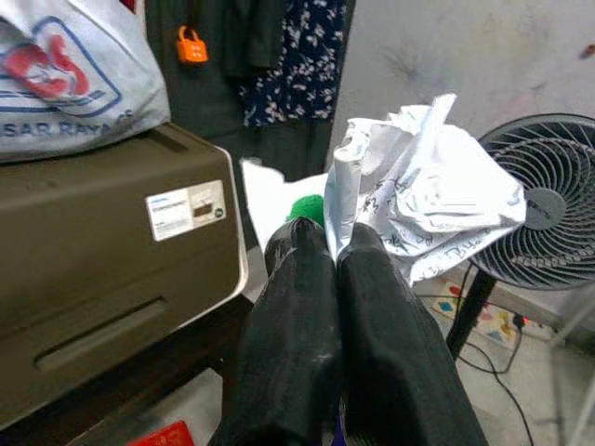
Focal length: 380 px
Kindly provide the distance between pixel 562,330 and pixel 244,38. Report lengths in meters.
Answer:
1.306 m
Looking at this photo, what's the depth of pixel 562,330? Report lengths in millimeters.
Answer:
1188 mm
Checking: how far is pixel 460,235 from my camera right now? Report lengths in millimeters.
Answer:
114 mm
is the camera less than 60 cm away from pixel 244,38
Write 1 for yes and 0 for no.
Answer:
0
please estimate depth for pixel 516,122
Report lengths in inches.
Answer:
21.1 in
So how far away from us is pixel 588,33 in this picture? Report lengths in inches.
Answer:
39.2 in
